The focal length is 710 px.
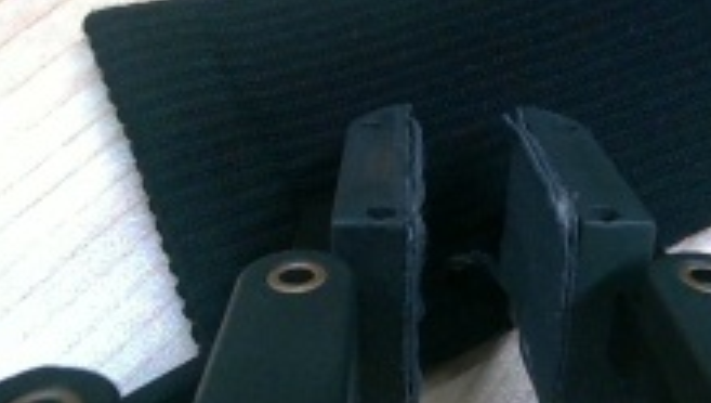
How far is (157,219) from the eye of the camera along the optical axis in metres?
0.111

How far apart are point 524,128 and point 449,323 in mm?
27

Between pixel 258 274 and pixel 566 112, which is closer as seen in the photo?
pixel 258 274

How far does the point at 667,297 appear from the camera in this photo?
0.215ft

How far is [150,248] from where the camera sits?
0.112m

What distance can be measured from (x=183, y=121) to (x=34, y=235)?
0.029 m

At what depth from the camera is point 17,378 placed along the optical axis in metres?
0.064

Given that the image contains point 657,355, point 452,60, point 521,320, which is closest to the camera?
point 657,355

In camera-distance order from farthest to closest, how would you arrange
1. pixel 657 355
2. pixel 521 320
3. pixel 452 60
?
pixel 452 60 > pixel 521 320 > pixel 657 355

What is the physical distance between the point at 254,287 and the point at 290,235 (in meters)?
0.027

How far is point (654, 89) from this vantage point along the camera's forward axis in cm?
10.5

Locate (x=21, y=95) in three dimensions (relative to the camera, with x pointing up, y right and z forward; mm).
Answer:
(18, -57, 122)

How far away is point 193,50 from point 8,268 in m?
0.045

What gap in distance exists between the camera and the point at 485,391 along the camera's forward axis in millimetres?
103

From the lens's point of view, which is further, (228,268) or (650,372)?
(228,268)

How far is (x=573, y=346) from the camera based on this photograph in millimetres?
74

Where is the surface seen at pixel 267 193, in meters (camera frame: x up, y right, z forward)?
(0.001, -0.012, 0.099)

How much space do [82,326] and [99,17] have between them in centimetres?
5.3

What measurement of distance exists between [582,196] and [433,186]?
1.16 inches

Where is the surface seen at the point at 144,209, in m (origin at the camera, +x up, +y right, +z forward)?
(-0.001, -0.033, 0.114)

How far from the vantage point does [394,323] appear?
0.245 feet

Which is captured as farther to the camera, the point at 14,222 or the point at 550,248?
the point at 14,222

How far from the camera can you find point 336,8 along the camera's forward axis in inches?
4.94
